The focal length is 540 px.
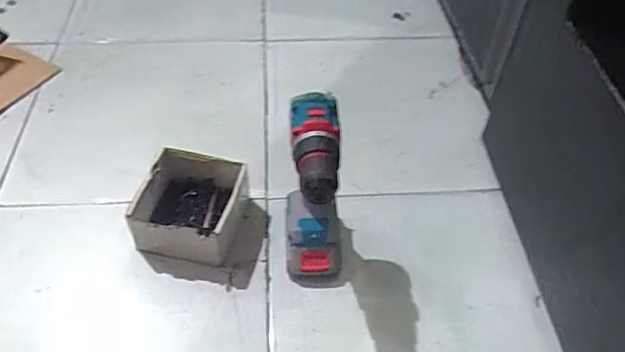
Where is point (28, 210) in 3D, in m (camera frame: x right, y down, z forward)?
(-0.416, 0.051, 0.798)

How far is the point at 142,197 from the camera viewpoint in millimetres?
746

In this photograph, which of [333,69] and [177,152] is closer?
[177,152]

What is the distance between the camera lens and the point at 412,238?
78.7 cm

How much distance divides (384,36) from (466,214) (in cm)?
42.5

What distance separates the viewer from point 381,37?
1.065m

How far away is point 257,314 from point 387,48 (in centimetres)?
59.1

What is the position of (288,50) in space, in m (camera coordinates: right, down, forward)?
(-0.046, -0.243, 1.053)

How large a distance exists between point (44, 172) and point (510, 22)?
0.782m

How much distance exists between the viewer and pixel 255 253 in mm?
743

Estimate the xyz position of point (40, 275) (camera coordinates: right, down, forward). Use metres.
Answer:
(-0.392, 0.143, 0.783)

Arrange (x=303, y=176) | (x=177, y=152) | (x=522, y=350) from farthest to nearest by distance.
(x=177, y=152), (x=522, y=350), (x=303, y=176)

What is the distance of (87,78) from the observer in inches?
39.74

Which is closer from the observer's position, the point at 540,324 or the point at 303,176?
the point at 303,176

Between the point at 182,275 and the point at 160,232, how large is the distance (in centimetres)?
6.7

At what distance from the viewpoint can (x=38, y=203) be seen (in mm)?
809

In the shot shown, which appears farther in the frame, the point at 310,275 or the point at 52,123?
the point at 52,123

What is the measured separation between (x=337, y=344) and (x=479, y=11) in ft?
2.224

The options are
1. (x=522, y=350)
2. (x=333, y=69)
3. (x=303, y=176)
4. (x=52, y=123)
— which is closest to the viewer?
(x=303, y=176)

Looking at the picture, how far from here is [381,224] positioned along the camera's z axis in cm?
80.3

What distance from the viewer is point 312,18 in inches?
42.60

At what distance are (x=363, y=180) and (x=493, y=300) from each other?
0.836ft

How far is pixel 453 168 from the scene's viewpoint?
0.873 m
